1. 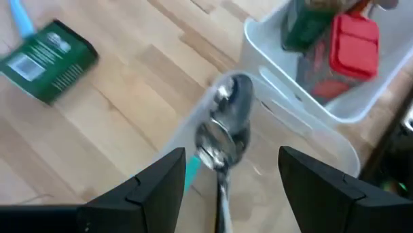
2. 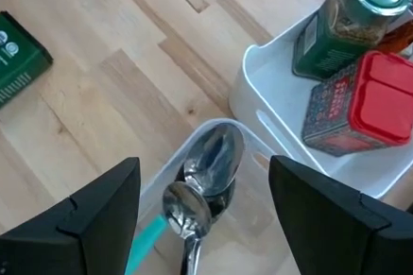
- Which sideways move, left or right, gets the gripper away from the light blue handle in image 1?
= right
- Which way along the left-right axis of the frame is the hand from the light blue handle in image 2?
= right
